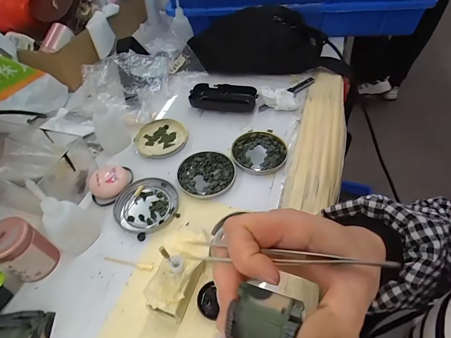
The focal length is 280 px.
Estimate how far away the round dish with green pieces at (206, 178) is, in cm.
38.3
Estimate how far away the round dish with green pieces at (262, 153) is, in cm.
40.6
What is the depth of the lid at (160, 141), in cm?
43.3
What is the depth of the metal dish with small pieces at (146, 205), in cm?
35.8
